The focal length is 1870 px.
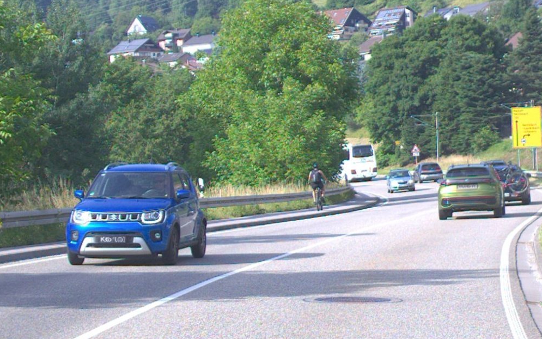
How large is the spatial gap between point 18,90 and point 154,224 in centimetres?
828

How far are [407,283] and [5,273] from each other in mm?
5371

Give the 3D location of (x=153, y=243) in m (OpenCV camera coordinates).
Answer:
(-1.84, 1.15, 29.53)

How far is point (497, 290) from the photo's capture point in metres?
21.1

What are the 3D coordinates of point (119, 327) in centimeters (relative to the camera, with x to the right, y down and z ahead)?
(-133, 137, 1635)

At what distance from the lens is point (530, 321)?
1732cm

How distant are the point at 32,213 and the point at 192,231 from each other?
330 inches

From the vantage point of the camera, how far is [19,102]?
35.7m

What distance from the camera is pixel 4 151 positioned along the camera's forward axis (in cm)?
3612

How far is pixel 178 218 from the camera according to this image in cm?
2949

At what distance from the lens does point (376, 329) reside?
644 inches

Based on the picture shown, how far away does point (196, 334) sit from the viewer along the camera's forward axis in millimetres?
16015

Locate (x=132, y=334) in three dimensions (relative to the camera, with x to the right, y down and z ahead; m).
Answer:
(-1.17, 1.39, 15.86)

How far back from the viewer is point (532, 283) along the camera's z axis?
22.0 m

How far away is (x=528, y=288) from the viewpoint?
21230 millimetres

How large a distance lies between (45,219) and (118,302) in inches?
755
